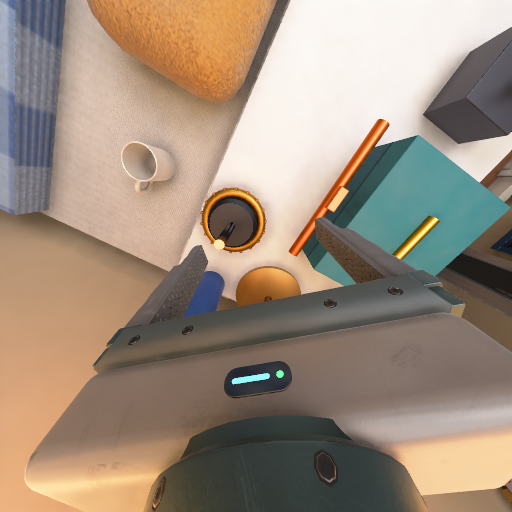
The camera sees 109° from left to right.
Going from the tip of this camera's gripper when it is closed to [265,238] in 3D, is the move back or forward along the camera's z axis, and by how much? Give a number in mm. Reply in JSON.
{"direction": "forward", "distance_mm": 240}

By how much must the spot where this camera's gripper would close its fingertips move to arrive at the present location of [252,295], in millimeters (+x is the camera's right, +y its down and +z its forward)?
(-13, 123, 279)

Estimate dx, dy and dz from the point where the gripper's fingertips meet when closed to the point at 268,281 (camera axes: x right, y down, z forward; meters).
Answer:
(0.029, 0.082, 0.258)

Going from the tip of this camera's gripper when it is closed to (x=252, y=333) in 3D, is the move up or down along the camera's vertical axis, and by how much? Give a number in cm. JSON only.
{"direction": "down", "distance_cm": 4.5}

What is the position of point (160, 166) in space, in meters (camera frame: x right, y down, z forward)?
(-0.208, -0.195, 0.393)

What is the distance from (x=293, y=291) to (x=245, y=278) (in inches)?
5.20

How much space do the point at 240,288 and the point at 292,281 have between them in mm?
139

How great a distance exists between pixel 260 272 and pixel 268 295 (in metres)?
0.070

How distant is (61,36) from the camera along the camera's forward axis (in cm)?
37.0

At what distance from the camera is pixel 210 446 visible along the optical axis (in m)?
0.037

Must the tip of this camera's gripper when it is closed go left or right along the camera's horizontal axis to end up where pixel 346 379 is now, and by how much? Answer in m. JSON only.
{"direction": "right", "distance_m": 0.019}

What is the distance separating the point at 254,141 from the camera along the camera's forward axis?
0.367 metres

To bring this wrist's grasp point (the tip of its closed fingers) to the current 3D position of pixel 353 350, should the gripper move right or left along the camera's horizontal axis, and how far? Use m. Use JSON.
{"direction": "right", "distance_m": 0.024}

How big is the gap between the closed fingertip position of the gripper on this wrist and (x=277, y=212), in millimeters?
235

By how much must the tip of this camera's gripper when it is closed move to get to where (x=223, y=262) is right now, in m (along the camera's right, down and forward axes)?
(-0.089, 0.034, 0.269)

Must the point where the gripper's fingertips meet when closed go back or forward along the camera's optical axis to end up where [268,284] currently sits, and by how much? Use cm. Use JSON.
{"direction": "forward", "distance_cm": 26.2}

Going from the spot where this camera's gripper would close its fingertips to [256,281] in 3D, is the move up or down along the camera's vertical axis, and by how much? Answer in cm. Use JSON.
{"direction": "down", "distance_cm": 8.3}

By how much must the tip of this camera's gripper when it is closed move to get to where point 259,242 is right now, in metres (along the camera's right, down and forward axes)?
(0.006, -0.017, 0.244)

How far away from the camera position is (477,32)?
0.975ft

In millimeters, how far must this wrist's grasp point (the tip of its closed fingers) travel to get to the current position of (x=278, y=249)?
256
